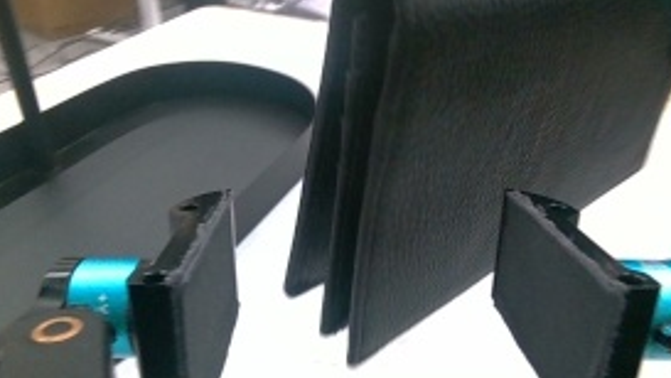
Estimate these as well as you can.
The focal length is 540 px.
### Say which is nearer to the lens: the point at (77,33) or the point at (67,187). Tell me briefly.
The point at (67,187), by the look of it.

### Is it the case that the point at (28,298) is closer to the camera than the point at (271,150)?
Yes.

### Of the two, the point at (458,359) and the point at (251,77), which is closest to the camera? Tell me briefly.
That's the point at (458,359).

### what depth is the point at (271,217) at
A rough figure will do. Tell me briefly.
30 centimeters, roughly.

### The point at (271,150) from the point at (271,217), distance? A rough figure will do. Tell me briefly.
~8 centimeters

